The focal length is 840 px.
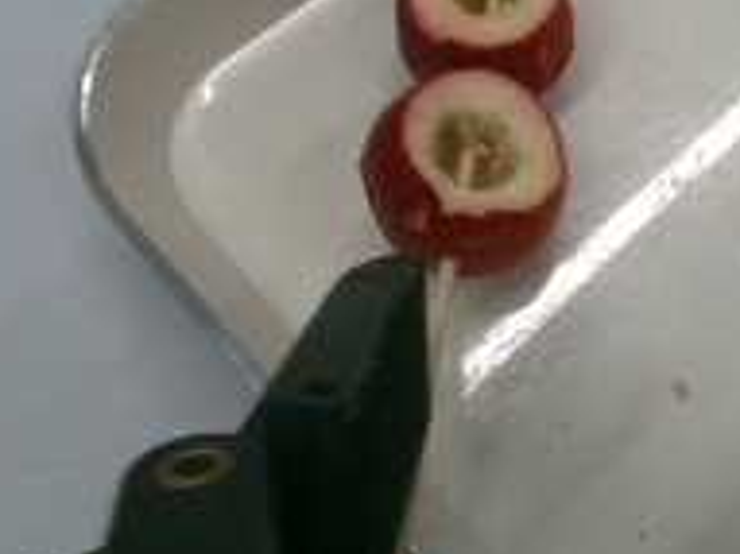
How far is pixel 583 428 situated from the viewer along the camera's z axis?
0.421ft

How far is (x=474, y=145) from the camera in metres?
0.12

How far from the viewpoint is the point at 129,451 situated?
0.14 meters

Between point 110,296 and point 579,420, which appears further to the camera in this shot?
point 110,296

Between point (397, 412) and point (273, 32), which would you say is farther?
point (273, 32)

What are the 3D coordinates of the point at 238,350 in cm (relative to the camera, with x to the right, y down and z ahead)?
(-1.7, 1.0, 12.2)

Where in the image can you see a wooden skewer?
[443, 307]

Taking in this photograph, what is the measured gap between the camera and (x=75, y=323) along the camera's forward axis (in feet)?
0.49

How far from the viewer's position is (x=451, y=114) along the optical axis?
12.4 centimetres

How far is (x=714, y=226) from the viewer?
0.446 ft

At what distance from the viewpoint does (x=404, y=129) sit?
4.86 inches

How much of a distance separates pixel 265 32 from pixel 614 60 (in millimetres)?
64

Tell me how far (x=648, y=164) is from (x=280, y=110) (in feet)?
0.22

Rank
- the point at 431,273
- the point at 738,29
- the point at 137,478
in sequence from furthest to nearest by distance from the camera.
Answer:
the point at 738,29
the point at 431,273
the point at 137,478

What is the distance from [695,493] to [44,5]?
148 millimetres

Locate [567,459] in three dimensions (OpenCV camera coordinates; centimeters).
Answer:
(3.1, 2.8, 12.7)

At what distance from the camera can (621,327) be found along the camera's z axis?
13.2cm
